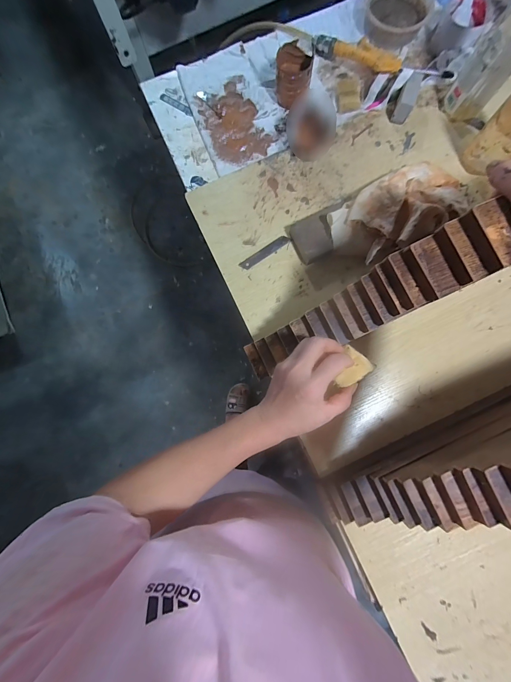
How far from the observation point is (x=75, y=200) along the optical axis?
55.60 inches

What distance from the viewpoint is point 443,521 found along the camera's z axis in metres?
0.317

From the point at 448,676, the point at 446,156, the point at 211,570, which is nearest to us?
the point at 211,570

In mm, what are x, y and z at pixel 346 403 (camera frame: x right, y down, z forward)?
(109, 75, 334)

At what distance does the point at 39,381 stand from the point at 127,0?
1536 millimetres

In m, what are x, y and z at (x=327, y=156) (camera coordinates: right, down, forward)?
(0.132, -0.338, 0.514)

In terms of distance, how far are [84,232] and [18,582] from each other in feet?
5.180

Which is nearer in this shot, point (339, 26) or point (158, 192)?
point (339, 26)

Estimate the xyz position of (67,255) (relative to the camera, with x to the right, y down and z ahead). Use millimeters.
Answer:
(-940, -424, 1397)

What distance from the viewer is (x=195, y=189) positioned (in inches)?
20.09

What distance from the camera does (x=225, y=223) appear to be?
0.497 meters

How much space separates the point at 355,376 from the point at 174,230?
130.3 centimetres

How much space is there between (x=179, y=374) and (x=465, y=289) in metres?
1.183

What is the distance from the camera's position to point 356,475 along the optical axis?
1.292 feet

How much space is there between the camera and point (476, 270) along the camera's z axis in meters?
0.255

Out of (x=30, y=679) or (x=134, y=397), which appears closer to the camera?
(x=30, y=679)

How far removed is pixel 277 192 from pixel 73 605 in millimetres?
566

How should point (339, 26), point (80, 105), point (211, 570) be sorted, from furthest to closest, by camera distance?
1. point (80, 105)
2. point (339, 26)
3. point (211, 570)

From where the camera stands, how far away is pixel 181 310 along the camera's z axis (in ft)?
4.498

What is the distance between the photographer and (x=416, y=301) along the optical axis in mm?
288

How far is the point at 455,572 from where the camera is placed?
0.425 m

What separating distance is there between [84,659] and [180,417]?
50.17 inches

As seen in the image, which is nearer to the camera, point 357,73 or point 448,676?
point 448,676
